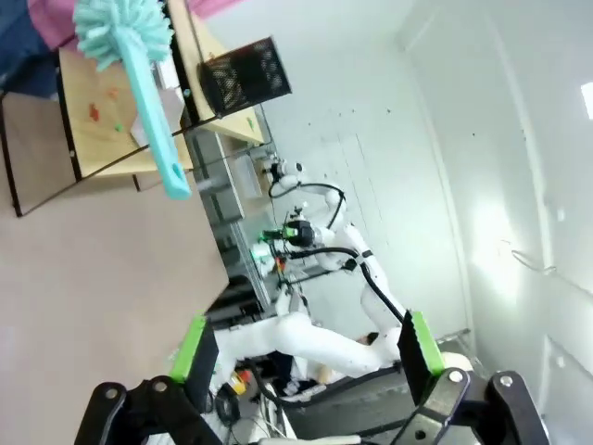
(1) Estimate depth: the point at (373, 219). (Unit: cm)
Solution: Somewhere near 394.1 cm.
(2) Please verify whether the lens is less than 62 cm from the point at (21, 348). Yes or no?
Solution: Yes
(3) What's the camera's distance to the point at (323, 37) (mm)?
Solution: About 3087 mm from the camera.
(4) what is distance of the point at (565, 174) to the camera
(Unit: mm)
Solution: Around 1514 mm.
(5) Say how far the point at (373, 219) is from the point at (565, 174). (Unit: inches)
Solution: Best guess: 99.5 in.
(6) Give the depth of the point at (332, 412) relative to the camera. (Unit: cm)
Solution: I'd say 354.8 cm.
